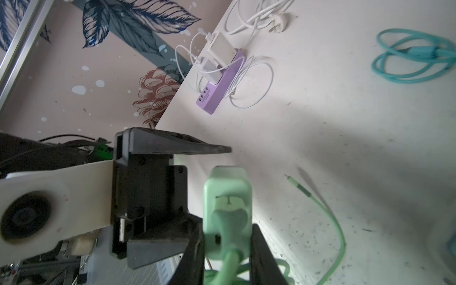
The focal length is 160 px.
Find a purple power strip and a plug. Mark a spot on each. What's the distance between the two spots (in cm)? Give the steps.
Purple power strip: at (220, 86), depth ≈ 38.6 cm
Plug: at (227, 195), depth ≈ 8.2 cm
Gap in the image plane ≈ 14.8 cm
Depth gap = 38.6 − 8.2 = 30.4 cm
Straight-line distance = √(gap in the image plane² + depth gap²) = √(14.8² + 30.4²) = 33.8 cm
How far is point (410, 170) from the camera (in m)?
0.163
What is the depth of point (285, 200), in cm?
23.1
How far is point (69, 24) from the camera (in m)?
0.439
